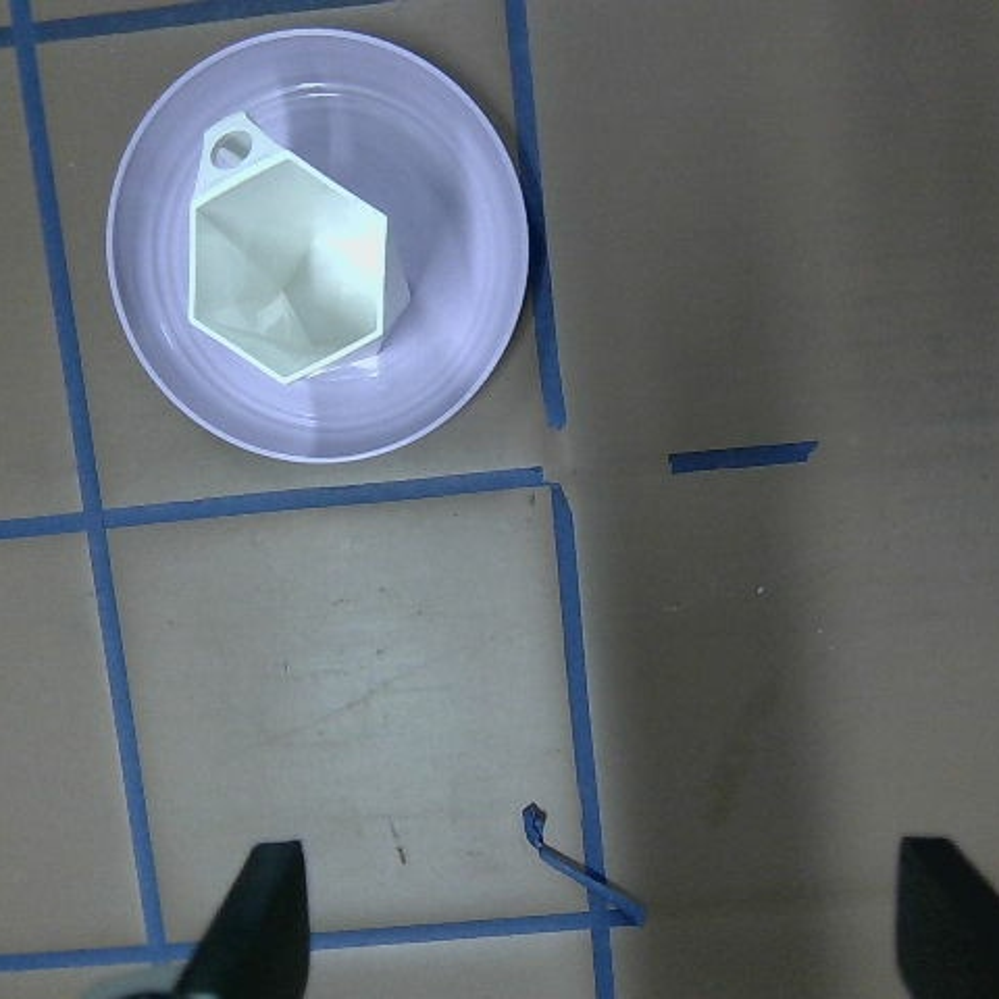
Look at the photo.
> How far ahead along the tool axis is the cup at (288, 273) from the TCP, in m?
0.320 metres
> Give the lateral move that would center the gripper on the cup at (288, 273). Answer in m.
Left by 0.130 metres
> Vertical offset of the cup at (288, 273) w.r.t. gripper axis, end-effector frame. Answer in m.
Up by 0.135 metres
